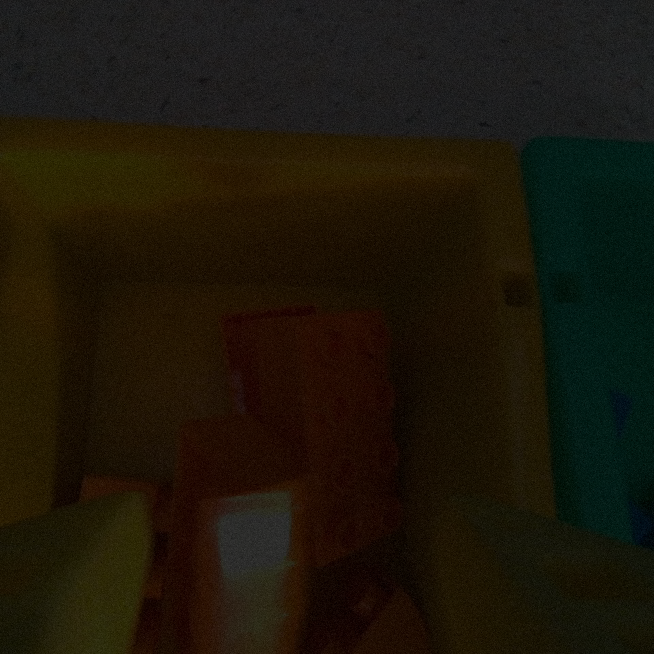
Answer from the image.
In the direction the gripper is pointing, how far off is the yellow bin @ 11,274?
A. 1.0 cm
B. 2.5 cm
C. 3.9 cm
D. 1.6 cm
C
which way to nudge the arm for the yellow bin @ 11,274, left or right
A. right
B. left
B
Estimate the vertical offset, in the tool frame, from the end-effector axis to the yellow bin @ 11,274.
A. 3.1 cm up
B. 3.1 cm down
A
